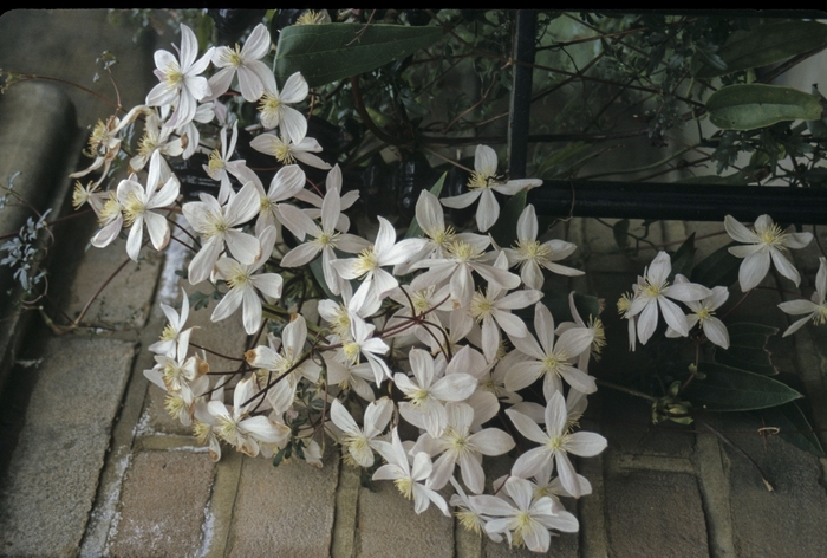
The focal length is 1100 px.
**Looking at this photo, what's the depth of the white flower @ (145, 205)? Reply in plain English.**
The z-distance from the camera to the white flower @ (145, 205) is 603 millimeters.

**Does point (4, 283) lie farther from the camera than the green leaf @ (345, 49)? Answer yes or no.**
yes

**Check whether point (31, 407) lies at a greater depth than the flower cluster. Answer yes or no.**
yes

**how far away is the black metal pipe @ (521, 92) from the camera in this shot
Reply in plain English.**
Relative to the camera, the black metal pipe @ (521, 92) sits at a depth of 619 millimeters.

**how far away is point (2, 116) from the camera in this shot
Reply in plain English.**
Along the camera's viewing axis, point (2, 116) is 813 millimeters out.

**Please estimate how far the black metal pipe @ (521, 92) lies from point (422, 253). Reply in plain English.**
A straight line from the black metal pipe @ (521, 92) to point (422, 253) would be 117 millimeters long.

